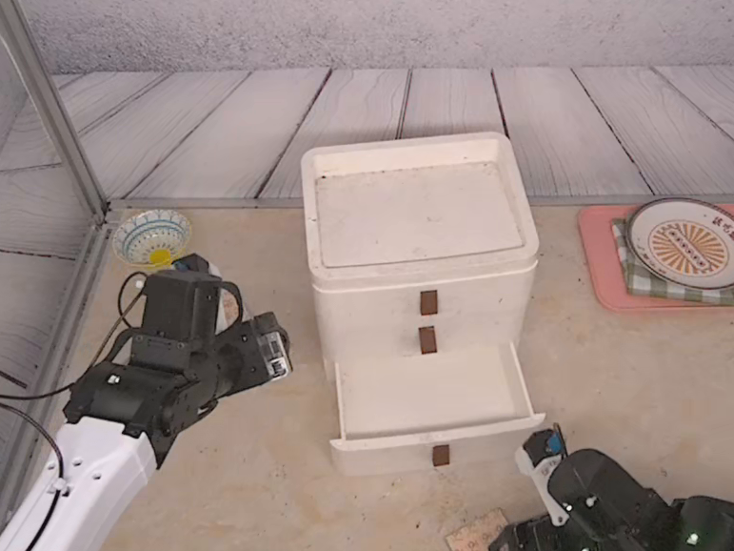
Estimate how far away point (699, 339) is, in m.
1.06
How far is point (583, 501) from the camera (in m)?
0.62
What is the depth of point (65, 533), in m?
0.46
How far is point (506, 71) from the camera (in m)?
1.09
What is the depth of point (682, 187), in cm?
126.2
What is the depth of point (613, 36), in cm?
104.8
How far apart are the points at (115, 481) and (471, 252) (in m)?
0.47
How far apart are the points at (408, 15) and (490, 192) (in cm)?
29.8
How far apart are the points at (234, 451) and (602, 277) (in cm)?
60.6
